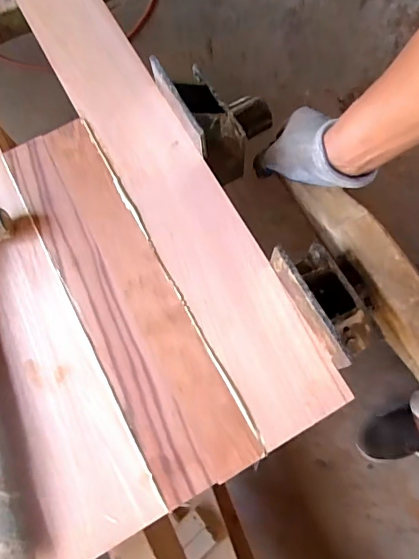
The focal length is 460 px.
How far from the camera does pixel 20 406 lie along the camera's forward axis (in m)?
0.415

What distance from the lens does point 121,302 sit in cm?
43.7

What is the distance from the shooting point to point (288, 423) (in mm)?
414

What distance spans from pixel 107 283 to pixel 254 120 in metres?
0.255

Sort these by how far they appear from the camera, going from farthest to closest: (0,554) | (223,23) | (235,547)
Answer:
(223,23)
(235,547)
(0,554)

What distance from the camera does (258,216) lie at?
129.8cm

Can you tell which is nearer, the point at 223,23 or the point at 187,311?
the point at 187,311

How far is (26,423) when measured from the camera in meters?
0.413

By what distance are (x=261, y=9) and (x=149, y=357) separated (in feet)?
4.760

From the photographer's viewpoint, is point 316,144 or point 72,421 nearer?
point 72,421

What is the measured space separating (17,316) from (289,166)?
0.317 meters

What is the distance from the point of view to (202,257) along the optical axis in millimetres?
442

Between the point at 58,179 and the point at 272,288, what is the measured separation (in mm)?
244

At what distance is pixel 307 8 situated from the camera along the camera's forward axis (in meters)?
1.407

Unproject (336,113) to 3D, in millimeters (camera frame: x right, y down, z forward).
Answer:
(339, -446, 1191)

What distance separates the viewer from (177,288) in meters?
0.437

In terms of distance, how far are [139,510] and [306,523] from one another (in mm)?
911

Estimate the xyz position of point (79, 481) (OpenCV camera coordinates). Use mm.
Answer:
(-108, 165, 406)

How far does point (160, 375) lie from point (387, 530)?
1.034 m

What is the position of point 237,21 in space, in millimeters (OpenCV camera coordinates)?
(96, -875, 1484)

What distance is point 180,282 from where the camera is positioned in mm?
438

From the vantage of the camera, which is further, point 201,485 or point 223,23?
point 223,23

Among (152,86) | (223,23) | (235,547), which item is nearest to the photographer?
(152,86)
